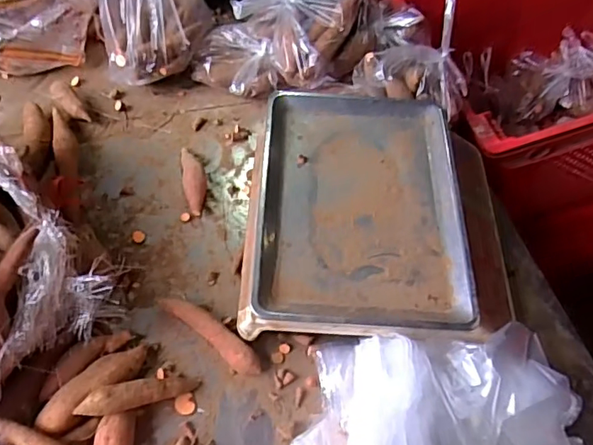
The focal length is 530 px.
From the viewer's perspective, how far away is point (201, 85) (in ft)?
2.847

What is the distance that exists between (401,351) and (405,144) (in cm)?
27.8

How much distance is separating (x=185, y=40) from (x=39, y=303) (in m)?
0.461

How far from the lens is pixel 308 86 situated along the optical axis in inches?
31.23

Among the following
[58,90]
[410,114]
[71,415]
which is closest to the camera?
[71,415]

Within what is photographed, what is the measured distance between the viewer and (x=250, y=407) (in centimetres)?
59.9

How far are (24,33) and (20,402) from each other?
21.10 inches

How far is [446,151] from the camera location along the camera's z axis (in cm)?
67.9

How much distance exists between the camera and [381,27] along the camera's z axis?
0.815 meters

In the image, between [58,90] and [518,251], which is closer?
[518,251]

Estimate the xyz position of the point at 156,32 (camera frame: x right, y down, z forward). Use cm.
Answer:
(-20.3, -27.7, 77.6)

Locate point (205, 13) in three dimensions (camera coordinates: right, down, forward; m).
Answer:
(-0.147, -0.340, 0.864)

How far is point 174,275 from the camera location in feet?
2.241

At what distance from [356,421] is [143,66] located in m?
0.574

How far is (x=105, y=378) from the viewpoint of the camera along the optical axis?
0.565m

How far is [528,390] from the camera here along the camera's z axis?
1.858 ft

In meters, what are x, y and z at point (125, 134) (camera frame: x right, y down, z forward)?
(-0.256, -0.132, 0.797)

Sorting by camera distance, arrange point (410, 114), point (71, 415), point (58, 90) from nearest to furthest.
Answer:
point (71, 415) → point (410, 114) → point (58, 90)

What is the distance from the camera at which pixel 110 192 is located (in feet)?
2.432

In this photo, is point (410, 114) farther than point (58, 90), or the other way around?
point (58, 90)

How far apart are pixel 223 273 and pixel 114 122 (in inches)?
12.11

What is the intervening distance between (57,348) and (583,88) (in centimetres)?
106.2

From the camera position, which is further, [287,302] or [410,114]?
[410,114]
